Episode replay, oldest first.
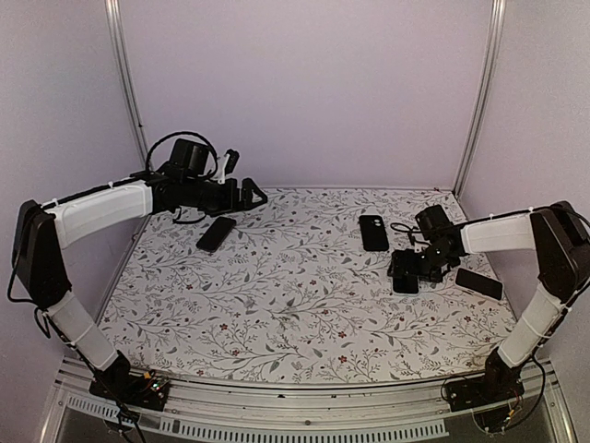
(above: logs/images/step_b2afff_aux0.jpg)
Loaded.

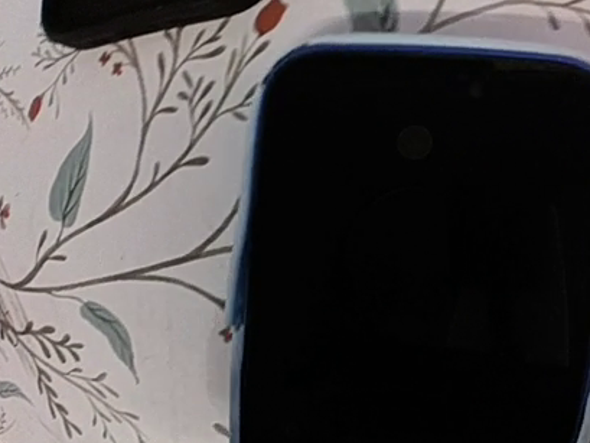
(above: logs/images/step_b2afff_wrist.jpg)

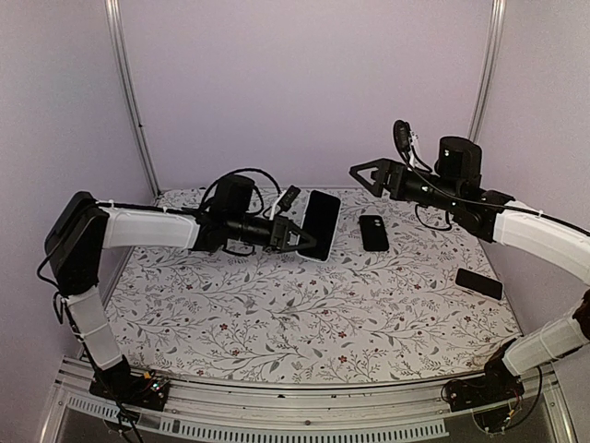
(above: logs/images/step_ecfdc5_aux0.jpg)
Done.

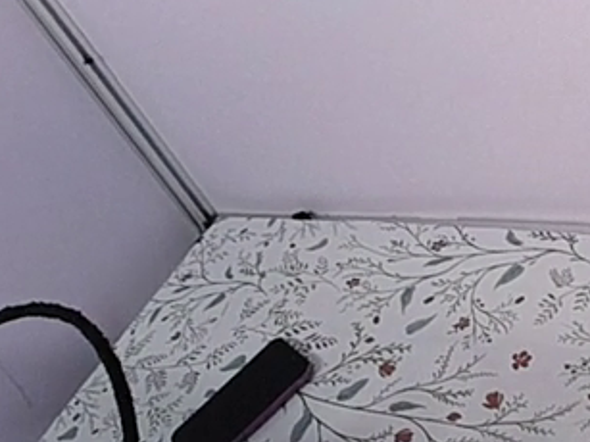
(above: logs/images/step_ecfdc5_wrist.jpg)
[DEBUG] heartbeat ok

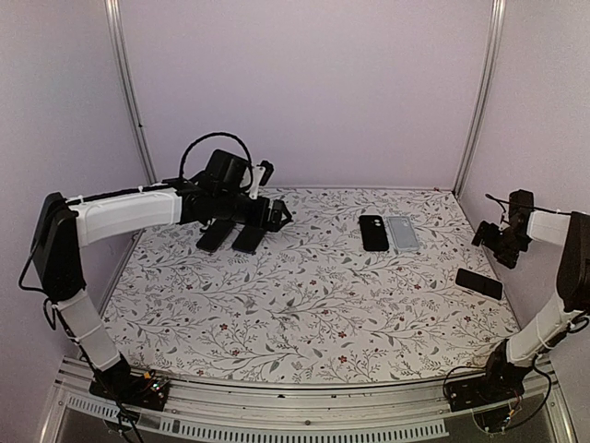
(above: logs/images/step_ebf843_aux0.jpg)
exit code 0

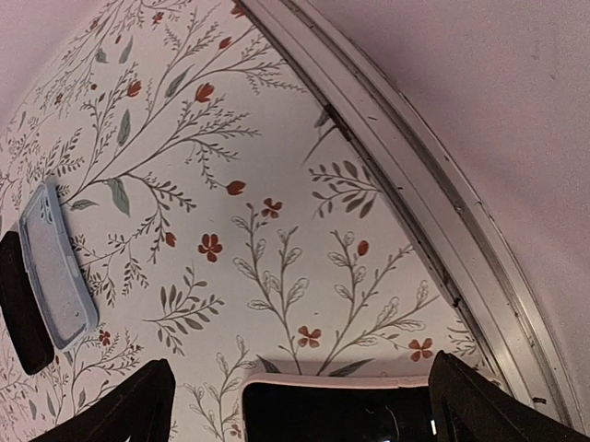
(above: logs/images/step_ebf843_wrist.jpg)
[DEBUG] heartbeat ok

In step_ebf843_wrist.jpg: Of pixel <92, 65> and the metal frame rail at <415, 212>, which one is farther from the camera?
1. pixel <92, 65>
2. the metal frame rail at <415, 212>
1. pixel <92, 65>

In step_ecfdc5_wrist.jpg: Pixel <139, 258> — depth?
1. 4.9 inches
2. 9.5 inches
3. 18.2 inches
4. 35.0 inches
4. 35.0 inches

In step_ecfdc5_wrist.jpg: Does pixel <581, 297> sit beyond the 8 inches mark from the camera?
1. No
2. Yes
2. Yes

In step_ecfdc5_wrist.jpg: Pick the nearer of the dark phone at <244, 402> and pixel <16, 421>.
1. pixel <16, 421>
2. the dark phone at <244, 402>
2. the dark phone at <244, 402>

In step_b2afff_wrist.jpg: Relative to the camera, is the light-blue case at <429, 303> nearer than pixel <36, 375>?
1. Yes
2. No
1. Yes

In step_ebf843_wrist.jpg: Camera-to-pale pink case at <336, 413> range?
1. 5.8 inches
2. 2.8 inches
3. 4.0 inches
1. 5.8 inches

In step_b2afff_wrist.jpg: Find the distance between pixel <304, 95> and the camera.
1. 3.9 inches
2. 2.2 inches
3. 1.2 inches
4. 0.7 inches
1. 3.9 inches

